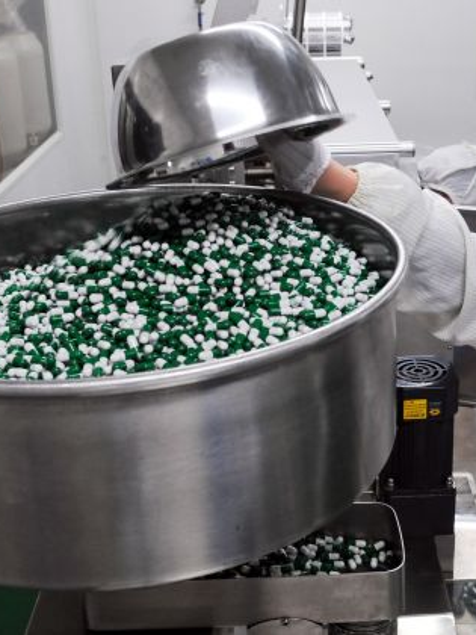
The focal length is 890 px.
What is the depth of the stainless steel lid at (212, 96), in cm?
72.4
